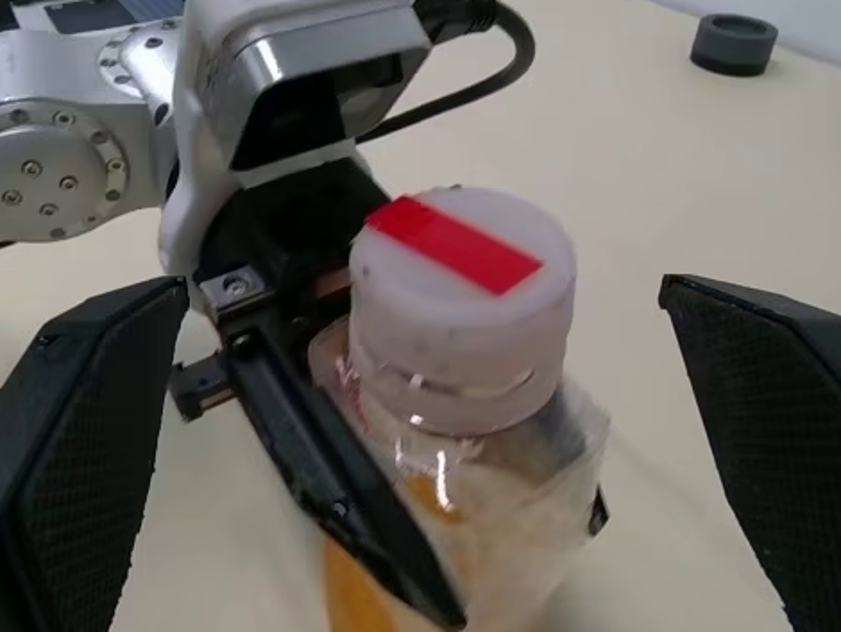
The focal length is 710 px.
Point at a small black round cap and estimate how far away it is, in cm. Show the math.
Position in the image: (734, 43)
Opposite edges: (696, 34), (770, 55)
Span in pixels = sqrt((770 - 696)^2 + (55 - 34)^2) = 77 px
Actual span ≈ 6.6 cm
Distance from the camera = focal length * actual span / span in pixels = 710 * 6.6 / 77 = 60.9 cm
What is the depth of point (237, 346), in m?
0.159
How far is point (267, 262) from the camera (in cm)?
16.5
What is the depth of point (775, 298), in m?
0.084
